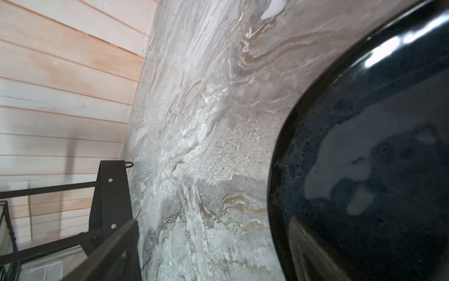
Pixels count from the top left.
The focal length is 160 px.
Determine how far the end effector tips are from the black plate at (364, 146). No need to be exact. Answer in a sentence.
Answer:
From the end effector fingertips to the black plate at (364, 146) it is 93 millimeters.
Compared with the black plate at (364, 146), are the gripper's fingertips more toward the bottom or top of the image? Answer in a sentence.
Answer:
The gripper's fingertips are closer to the bottom edge than the black plate at (364, 146).
